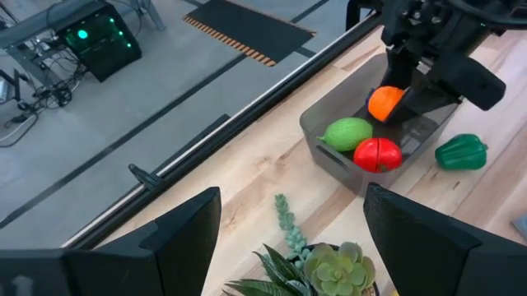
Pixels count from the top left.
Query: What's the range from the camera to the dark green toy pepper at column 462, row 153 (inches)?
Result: 13.1 in or so.
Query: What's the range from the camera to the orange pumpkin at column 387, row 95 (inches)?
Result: 14.3 in or so.
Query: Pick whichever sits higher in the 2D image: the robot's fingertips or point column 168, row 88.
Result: In the 2D image, point column 168, row 88 appears higher than the robot's fingertips.
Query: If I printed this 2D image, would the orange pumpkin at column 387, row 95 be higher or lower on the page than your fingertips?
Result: The orange pumpkin at column 387, row 95 is higher in the 2D image.
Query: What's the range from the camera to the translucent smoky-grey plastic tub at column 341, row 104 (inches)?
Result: 16.2 in or so.
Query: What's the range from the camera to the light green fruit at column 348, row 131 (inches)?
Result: 15.1 in or so.
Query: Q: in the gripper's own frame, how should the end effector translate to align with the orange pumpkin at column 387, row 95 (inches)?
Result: It needs 6.1 in right and 0.1 in up.
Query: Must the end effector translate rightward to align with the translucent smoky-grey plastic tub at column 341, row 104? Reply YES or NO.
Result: YES
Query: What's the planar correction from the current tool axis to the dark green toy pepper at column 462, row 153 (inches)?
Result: The gripper should go 9.3 in right and 2.4 in down.
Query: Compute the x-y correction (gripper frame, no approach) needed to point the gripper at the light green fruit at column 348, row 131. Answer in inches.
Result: In the end effector's frame, pointing the fingers straight at the light green fruit at column 348, row 131 calls for a shift of 4.2 in right and 1.9 in down.
